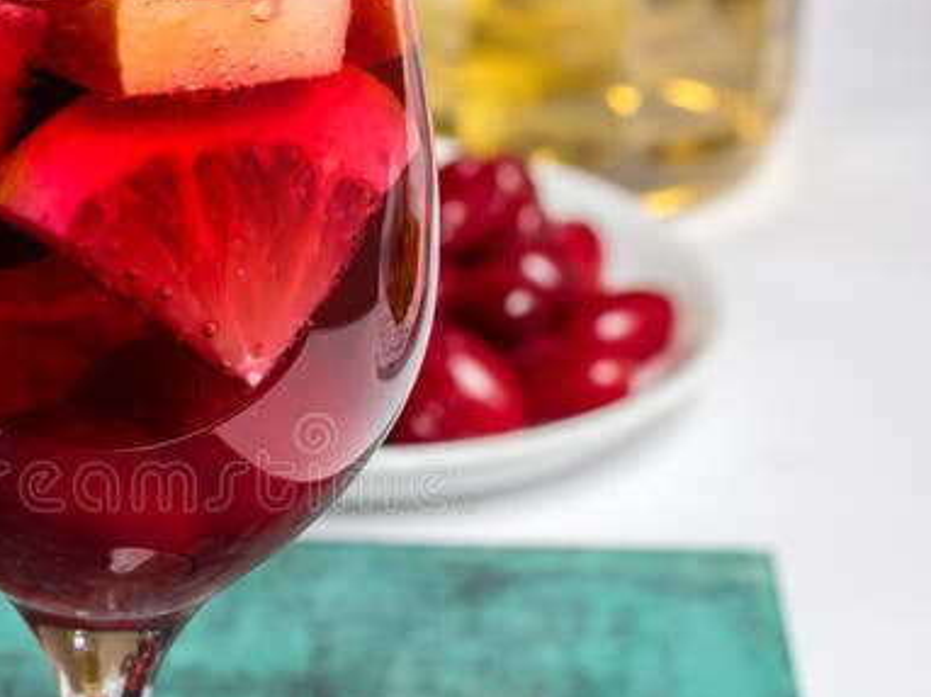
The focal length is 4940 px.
[INFO] the white plate vs the apple slice at 193,20 nearer: The apple slice
[INFO] the wine glass camera depth: 567 millimeters
